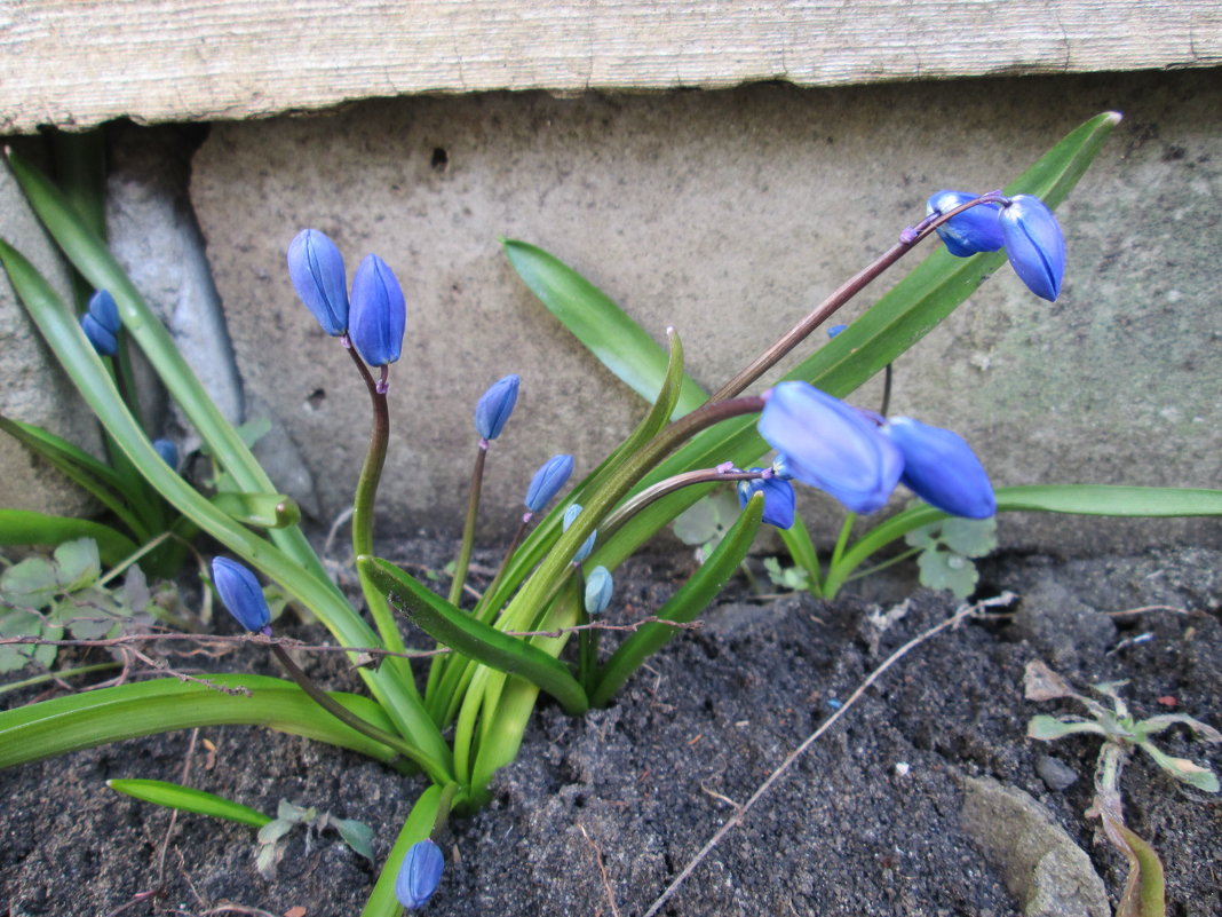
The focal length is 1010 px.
- the drooping blue flower seen at 831,445 real width: 9 millimetres
- the unopened flower bud seen at 320,279 real width: 7 millimetres
- more distant of the narrow green leaf seen at 474,633 / the drooping blue flower seen at 831,445: The narrow green leaf
- the clump of leaves seen at 311,828 longest visible dimension: 18 millimetres
- which bigger the narrow green leaf seen at 474,633 vs the drooping blue flower seen at 831,445: The narrow green leaf
- the unopened flower bud seen at 320,279 size along longest axis: 14 millimetres
- range to the unopened flower bud seen at 320,279: 129 millimetres
